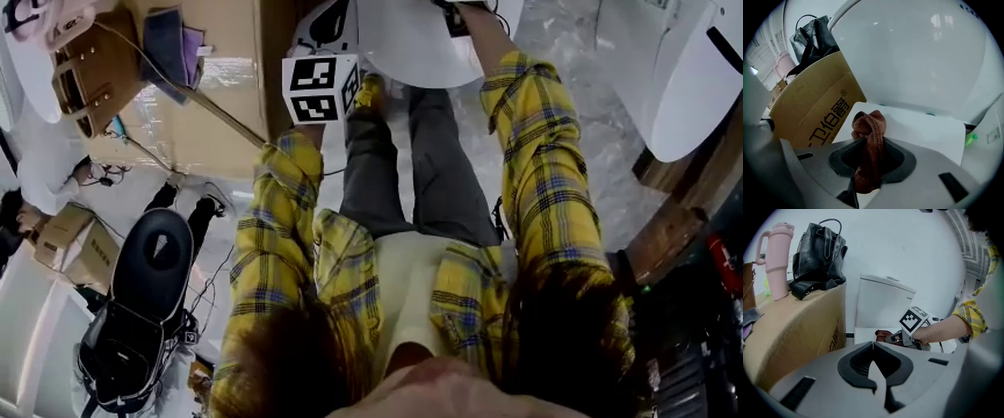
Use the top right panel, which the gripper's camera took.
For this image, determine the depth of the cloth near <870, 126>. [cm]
10.6 cm
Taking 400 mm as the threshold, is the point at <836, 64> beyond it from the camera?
no
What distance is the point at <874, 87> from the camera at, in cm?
18.9 cm
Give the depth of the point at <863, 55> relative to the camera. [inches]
4.7 in
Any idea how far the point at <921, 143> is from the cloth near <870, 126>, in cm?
11.2 cm
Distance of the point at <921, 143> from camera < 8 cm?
no
